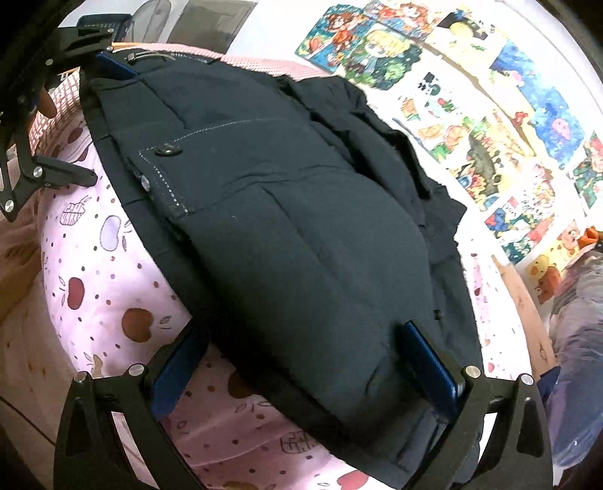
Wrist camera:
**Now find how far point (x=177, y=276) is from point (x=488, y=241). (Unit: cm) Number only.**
103.0

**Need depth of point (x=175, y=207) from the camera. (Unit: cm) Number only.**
8.7

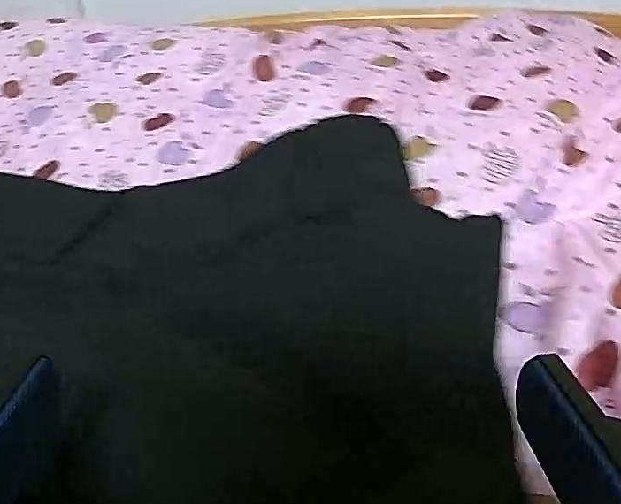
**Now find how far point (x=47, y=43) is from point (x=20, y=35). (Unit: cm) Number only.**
3.2

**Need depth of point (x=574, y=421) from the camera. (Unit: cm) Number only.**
8.6

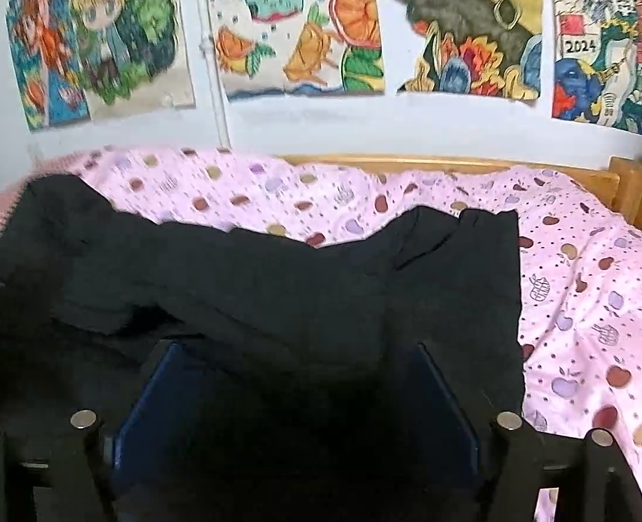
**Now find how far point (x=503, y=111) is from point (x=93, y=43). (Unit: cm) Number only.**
74.1

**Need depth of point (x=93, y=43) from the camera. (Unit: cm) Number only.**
49.5

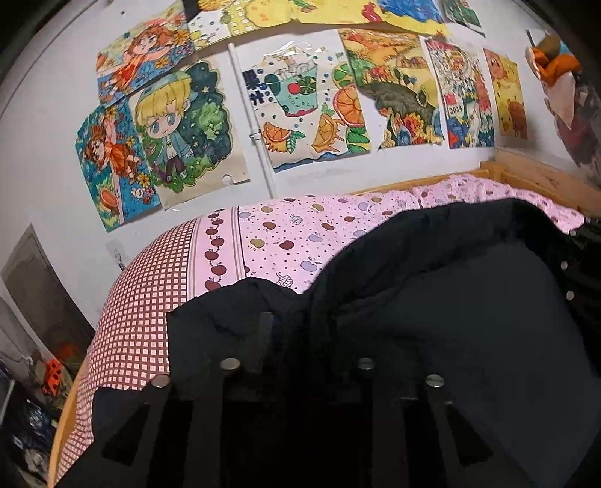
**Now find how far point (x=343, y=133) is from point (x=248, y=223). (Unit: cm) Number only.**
35.8

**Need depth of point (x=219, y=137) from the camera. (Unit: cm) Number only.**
47.8

